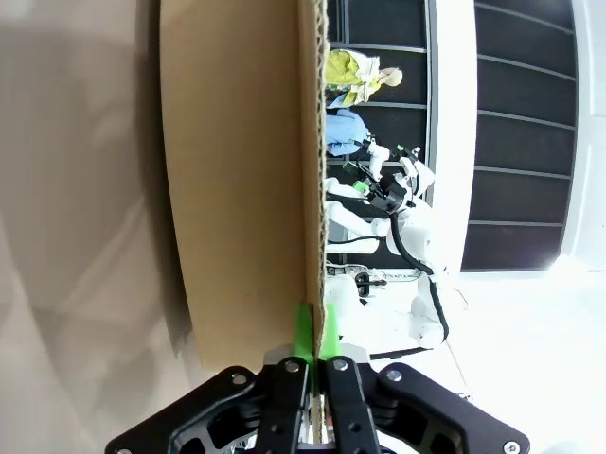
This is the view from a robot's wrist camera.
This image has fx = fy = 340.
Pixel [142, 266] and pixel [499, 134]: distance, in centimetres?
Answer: around 549.0 centimetres
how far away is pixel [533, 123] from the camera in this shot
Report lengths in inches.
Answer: around 173.9 inches
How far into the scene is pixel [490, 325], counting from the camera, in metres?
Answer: around 4.352 metres
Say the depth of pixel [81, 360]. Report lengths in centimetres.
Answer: around 15.5 centimetres
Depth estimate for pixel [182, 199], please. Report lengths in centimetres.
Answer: around 22.8 centimetres
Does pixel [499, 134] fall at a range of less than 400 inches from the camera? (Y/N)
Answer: Y
